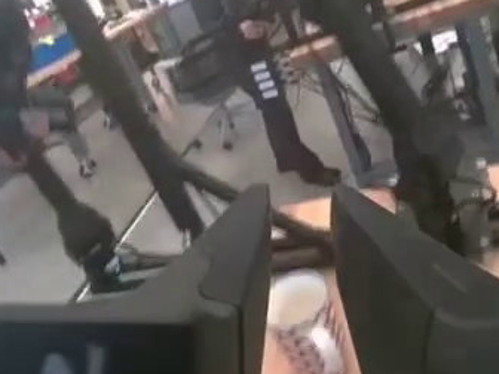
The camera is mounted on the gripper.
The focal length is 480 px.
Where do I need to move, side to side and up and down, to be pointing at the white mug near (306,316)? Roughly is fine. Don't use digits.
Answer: right: two inches and down: twelve inches
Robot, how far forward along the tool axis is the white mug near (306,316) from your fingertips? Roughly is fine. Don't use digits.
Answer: thirteen inches
